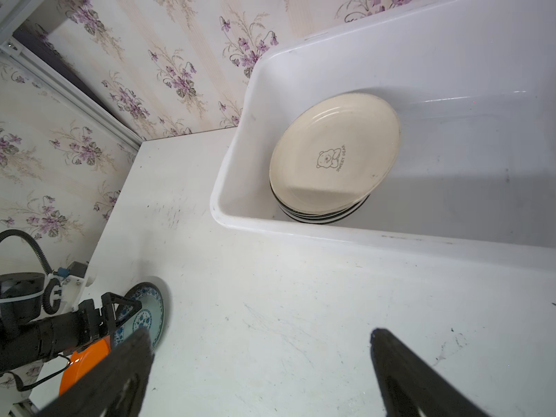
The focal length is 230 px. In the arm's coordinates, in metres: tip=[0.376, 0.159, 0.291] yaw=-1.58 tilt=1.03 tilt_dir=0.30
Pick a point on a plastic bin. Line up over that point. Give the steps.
Plastic bin: pixel (231, 216)
Spot straight below the gripper: (349, 338)
Error right in the image ≈ -0.103 m
Error up in the image ≈ 0.133 m
Image right, in the arm's axes = (cos(yaw), sin(yaw)) = (cos(-1.58), sin(-1.58)) = (-0.009, -1.000)
Image up, in the arm's axes = (-sin(yaw), cos(yaw)) = (1.000, -0.009)
Move = error right * image right + error up * image up = -0.103 * (-0.009, -1.000) + 0.133 * (1.000, -0.009) = (0.134, 0.102) m
New position = tip + move = (0.376, 0.159) + (0.134, 0.102) = (0.510, 0.261) m
Length of the move = sqrt(0.134^2 + 0.102^2) = 0.168 m
Lined up before moving (within 0.02 m)? 0.168 >= 0.02, so no
